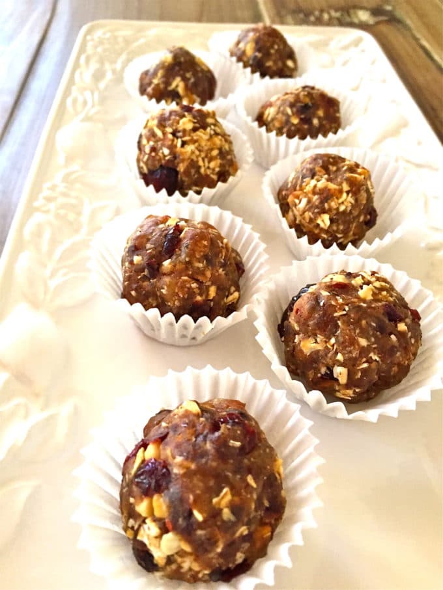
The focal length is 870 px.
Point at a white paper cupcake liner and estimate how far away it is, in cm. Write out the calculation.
Position in the image: (167, 322)
Endpoints: (92, 267), (264, 276)
Apparent size = sqrt((264 - 92)**2 + (276 - 267)**2) = 172 px
Physical size ~ 4.7 cm
Distance = focal length * physical size / apparent size = 870 * 4.7 / 172 = 23.8 cm
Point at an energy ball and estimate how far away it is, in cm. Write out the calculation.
Position in the image: (202, 492)
Endpoints: (185, 579), (219, 399)
Apparent size = sqrt((219 - 185)**2 + (579 - 399)**2) = 183 px
Physical size ~ 3.8 cm
Distance = focal length * physical size / apparent size = 870 * 3.8 / 183 = 18.1 cm
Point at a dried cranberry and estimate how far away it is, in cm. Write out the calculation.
Position in the image: (290, 309)
Endpoints: (278, 333), (309, 283)
Apparent size = sqrt((309 - 278)**2 + (333 - 283)**2) = 59 px
Physical size ~ 1.5 cm
Distance = focal length * physical size / apparent size = 870 * 1.5 / 59 = 22.1 cm
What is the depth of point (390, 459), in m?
0.215
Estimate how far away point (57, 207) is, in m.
0.258
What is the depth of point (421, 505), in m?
0.207
